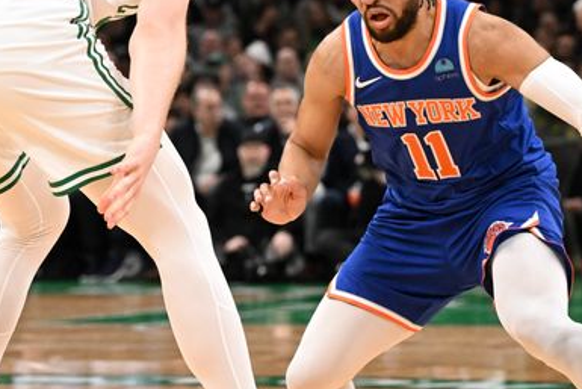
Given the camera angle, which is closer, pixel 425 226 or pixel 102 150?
pixel 102 150

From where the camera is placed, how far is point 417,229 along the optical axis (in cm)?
593

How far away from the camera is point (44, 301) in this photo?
45.3ft

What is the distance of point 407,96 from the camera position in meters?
5.75

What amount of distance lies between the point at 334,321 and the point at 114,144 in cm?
111

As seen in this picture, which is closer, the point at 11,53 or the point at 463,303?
the point at 11,53

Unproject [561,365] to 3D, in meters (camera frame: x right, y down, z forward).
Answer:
(0.71, 0.45, 5.56)

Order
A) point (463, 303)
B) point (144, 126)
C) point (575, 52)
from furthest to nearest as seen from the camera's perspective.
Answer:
point (575, 52) → point (463, 303) → point (144, 126)

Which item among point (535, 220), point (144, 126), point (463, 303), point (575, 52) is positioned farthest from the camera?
point (575, 52)

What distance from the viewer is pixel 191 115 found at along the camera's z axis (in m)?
16.2

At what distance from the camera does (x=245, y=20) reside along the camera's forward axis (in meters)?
20.2

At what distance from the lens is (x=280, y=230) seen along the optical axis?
50.8ft

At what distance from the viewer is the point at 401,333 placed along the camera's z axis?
19.4 ft

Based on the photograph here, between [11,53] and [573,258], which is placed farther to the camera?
[573,258]

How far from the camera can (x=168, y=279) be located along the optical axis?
5.07 metres

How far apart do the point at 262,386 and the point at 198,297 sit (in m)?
3.41

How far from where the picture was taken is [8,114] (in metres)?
5.02

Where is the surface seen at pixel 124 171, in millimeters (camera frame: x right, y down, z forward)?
(-378, -52, 4815)

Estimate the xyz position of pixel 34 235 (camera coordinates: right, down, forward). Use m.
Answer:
(-0.66, 0.10, 5.43)

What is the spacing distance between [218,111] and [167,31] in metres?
10.9

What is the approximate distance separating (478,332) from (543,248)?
5.58 m

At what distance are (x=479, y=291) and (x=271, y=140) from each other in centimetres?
187

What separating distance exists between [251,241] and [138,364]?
6.18 metres
